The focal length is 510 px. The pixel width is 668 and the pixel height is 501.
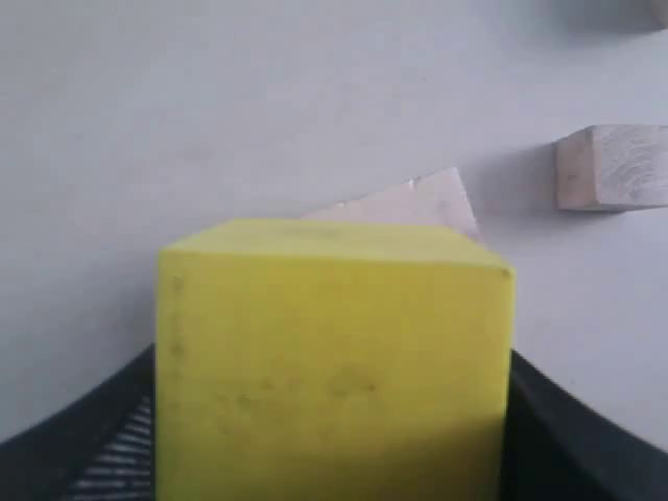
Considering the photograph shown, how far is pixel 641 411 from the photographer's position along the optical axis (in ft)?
0.91

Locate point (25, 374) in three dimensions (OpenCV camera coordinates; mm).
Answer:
(-161, 77, 274)

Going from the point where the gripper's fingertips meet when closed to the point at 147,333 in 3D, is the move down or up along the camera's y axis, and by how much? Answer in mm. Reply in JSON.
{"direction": "down", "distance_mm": 25}

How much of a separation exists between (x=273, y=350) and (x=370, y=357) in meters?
0.01

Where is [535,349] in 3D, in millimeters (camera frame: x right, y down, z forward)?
(110, 65, 278)

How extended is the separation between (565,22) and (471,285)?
26.5 cm

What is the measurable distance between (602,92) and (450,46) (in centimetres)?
8.8

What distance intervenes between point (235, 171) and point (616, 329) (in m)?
0.22

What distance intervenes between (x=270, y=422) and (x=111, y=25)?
10.71 inches

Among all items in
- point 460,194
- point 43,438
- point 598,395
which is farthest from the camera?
point 598,395

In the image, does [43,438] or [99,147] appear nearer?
[43,438]

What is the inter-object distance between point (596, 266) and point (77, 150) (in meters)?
0.29

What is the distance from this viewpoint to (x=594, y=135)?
24.7cm

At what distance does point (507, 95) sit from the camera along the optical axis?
28.5 cm

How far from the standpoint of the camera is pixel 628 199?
0.24m

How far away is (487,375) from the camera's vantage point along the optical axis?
0.267 feet

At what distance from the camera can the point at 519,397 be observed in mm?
84

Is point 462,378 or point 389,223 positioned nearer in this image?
point 462,378

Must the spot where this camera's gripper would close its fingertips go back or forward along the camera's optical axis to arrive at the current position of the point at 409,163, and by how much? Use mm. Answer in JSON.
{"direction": "forward", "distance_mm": 163}

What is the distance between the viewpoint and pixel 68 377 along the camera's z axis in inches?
10.78

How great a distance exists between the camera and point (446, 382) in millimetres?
81

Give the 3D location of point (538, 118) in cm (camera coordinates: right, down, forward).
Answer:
(11.4, -6.0, 28.5)

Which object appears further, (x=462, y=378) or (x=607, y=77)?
(x=607, y=77)

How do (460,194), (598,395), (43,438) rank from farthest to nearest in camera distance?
(598,395) > (460,194) > (43,438)

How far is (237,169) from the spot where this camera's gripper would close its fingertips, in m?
0.18

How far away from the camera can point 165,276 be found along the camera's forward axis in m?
0.08

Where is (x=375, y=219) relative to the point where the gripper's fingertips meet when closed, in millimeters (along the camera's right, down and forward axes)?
(16, -35, 85)
